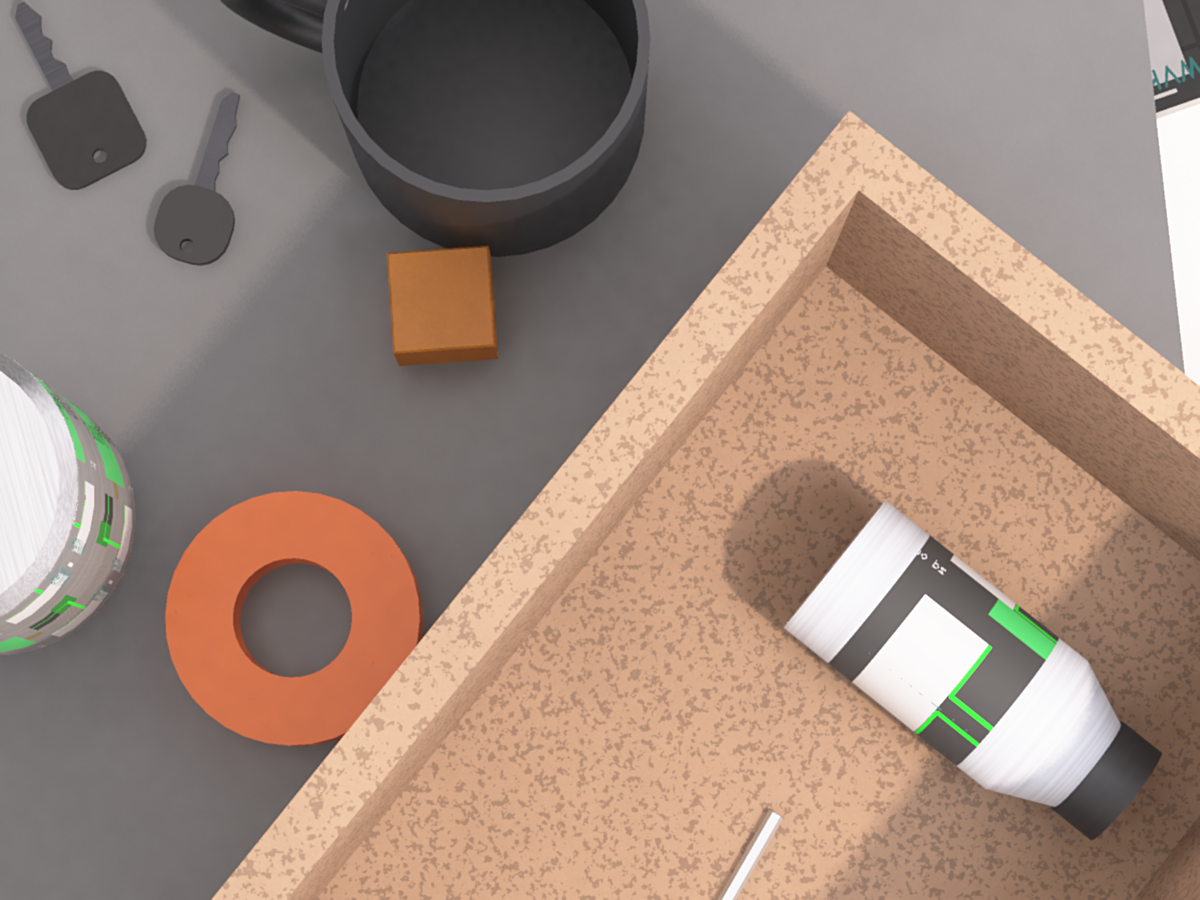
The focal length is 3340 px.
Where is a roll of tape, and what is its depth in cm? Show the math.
Pixel: (226, 585)
Edges: (207, 713), (367, 515)
Span in the image = sqrt((367 - 207)^2 + (713 - 515)^2) = 255 px
True span: about 6.8 cm
Distance from the camera = focal length * true span / span in the image = 3340 * 6.8 / 255 = 89.1 cm
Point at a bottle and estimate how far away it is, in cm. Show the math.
Pixel: (973, 674)
Edges: (834, 563), (1131, 800)
Span in the image = sqrt((1131 - 834)^2 + (800 - 563)^2) = 380 px
True span: about 9.9 cm
Distance from the camera = focal length * true span / span in the image = 3340 * 9.9 / 380 = 87.0 cm
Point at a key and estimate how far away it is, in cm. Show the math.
Pixel: (79, 116)
Edges: (28, 108), (100, 71)
Span in the image = sqrt((100 - 28)^2 + (108 - 71)^2) = 81 px
True span: about 2.2 cm
Distance from the camera = focal length * true span / span in the image = 3340 * 2.2 / 81 = 90.7 cm
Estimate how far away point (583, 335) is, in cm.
92.3
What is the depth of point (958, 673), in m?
0.87
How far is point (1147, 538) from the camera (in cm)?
91.4
